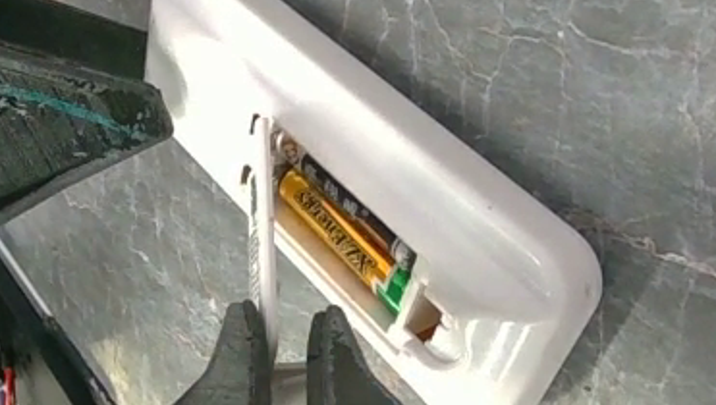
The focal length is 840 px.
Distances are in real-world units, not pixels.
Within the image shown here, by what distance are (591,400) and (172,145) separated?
14.9 cm

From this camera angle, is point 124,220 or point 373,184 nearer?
point 373,184

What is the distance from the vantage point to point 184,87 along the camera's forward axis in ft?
0.652

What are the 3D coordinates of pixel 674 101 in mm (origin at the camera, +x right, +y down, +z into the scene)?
(48, -15, 131)

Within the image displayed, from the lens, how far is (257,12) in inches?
7.07

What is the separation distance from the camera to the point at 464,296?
14.7 cm

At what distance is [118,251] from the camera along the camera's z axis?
1.004ft

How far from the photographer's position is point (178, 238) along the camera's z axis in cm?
26.7

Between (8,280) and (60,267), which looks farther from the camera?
(8,280)

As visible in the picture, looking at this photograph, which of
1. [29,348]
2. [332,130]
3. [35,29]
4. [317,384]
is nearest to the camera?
[317,384]

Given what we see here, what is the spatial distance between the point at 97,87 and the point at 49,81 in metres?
0.010

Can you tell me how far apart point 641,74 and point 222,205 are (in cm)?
13.7

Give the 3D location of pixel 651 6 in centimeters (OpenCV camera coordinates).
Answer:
(4.4, -3.0, 13.0)

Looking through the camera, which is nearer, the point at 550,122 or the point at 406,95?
the point at 550,122

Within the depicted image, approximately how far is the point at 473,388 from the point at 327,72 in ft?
0.221

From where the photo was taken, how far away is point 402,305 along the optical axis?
15.7 centimetres

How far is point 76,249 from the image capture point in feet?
1.118

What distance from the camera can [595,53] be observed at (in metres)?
0.139

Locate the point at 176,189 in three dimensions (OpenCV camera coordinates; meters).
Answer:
(-0.057, -0.004, 0.260)

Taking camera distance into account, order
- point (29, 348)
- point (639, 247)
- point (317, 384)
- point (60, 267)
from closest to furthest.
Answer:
point (317, 384) < point (639, 247) < point (60, 267) < point (29, 348)

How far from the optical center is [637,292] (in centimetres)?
14.4

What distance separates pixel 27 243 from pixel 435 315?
28.8 cm

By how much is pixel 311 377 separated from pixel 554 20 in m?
0.074
